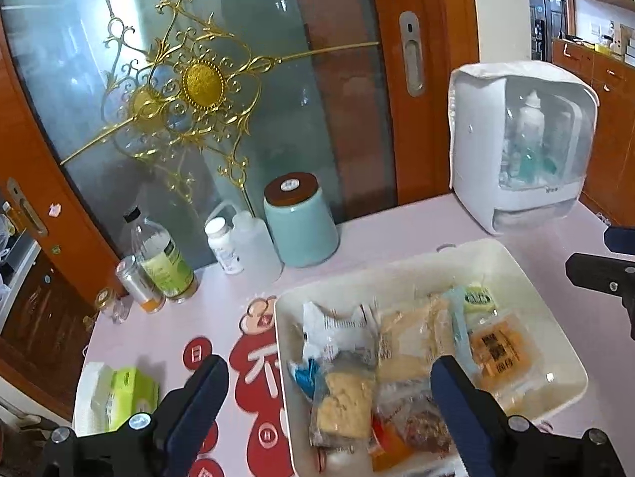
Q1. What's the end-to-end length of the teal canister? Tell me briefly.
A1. 15.7 cm, roughly.

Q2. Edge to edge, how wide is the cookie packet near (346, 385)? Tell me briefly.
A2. Roughly 6.2 cm.

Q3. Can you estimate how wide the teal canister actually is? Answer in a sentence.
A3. I'd say 10.0 cm.

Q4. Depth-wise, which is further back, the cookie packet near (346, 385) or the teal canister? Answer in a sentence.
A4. I'd go with the teal canister.

